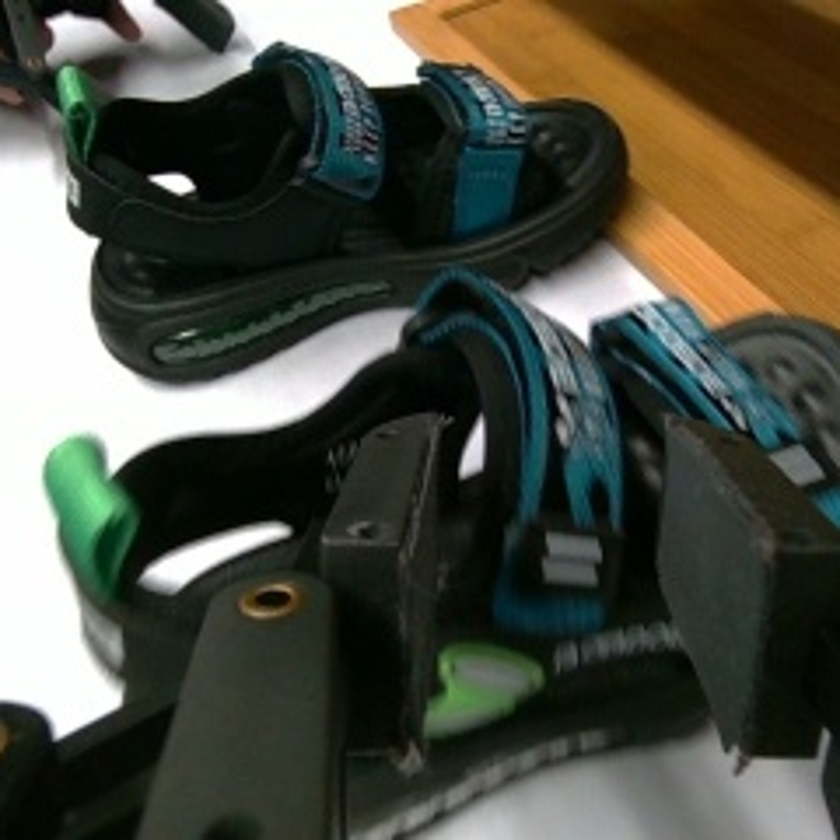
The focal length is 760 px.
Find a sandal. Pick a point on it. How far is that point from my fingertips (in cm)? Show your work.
Where the fingertips would meet: at (535, 464), depth ≈ 11.2 cm
Sandal: at (365, 187), depth ≈ 21.5 cm
Ahead = object depth - fingertip depth = 21.5 - 11.2 = 10.3 cm
Right of the fingertips ≈ -4.0 cm
Down from the fingertips ≈ -7.2 cm
Total distance = sqrt(ahead^2 + right^2 + down^2) = sqrt(10.3^2 + (-4.0)^2 + (-7.2)^2) = 13.2 cm
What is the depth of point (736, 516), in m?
0.078
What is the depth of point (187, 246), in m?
0.221
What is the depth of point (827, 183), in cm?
27.6
